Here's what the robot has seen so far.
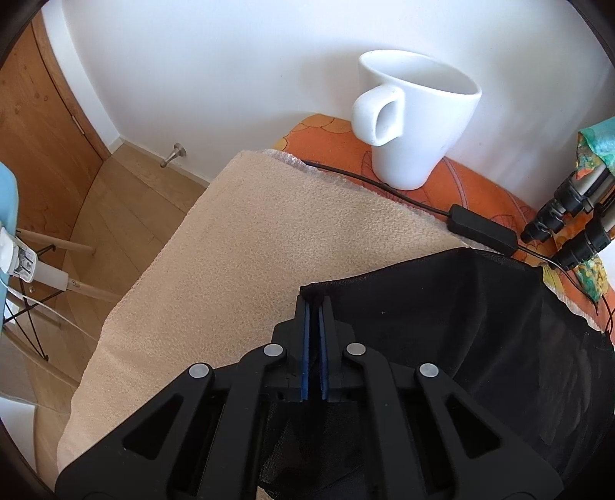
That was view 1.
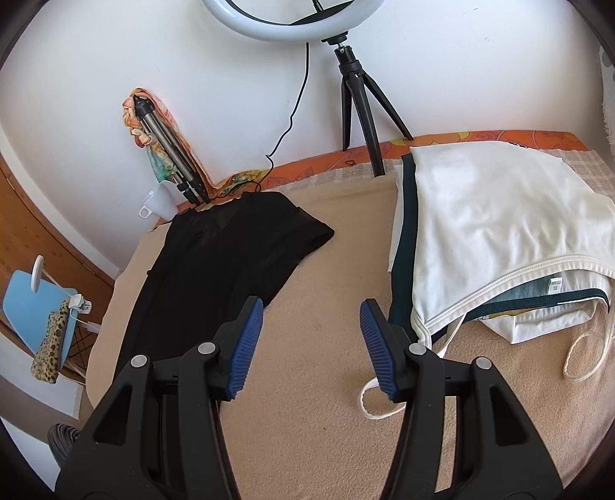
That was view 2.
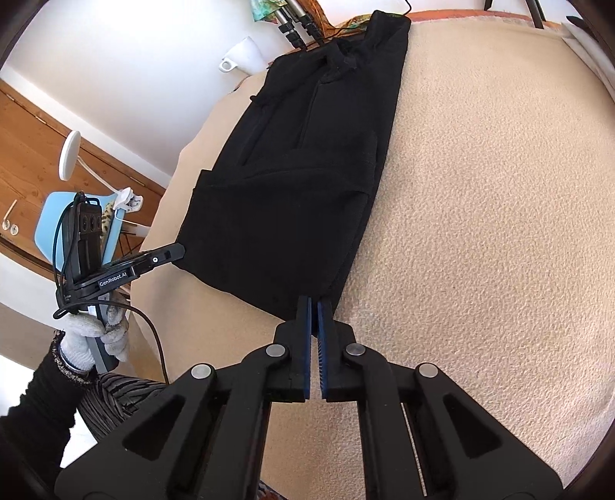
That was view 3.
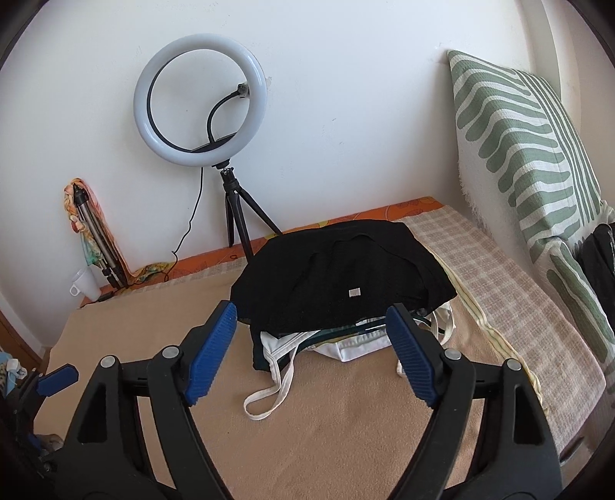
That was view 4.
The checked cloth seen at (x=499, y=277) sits 12.4 in from the camera.
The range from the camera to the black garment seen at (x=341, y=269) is 11.6 in.
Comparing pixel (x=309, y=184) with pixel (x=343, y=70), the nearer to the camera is pixel (x=343, y=70).
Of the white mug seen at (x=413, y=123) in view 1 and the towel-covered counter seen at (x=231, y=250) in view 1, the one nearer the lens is the white mug.
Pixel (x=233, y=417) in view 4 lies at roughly 8.9 in from the camera.
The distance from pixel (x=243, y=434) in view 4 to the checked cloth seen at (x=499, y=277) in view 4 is 18.0 in.
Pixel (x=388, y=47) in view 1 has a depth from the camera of 5.5 in.
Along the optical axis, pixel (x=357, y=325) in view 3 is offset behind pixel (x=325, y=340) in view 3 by 1.4 in.
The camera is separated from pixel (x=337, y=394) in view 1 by 2.5 in.
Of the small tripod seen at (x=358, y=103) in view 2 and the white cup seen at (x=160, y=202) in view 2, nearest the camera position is the small tripod.
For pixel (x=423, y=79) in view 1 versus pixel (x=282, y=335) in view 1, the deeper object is pixel (x=423, y=79) in view 1.
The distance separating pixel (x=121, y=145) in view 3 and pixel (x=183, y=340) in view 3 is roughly 65.7 in.
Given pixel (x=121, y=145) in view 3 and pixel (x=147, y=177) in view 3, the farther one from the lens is pixel (x=147, y=177) in view 3.
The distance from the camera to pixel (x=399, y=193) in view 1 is 7.0 in.
